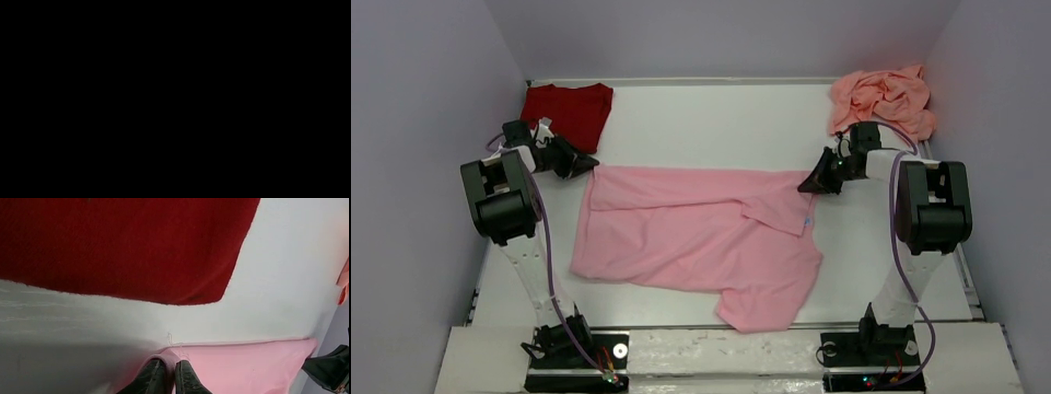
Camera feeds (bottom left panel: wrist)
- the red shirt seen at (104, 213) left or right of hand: left
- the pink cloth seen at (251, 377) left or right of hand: right
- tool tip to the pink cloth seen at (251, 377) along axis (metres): 0.087
